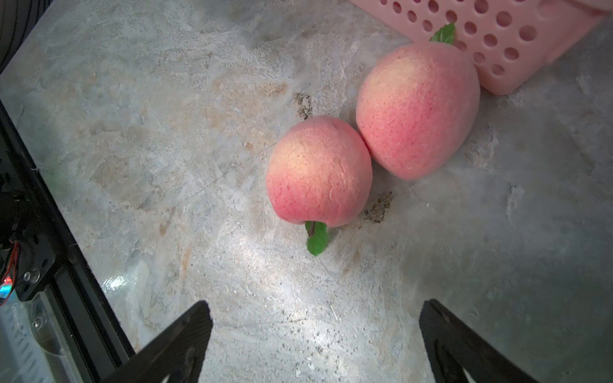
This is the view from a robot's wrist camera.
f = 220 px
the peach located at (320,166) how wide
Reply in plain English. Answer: A grasp on the peach located at (320,166) requires a jaw opening of about 6.7 cm.
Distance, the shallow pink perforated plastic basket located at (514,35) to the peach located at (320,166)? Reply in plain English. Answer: The shallow pink perforated plastic basket located at (514,35) and the peach located at (320,166) are 13.2 cm apart.
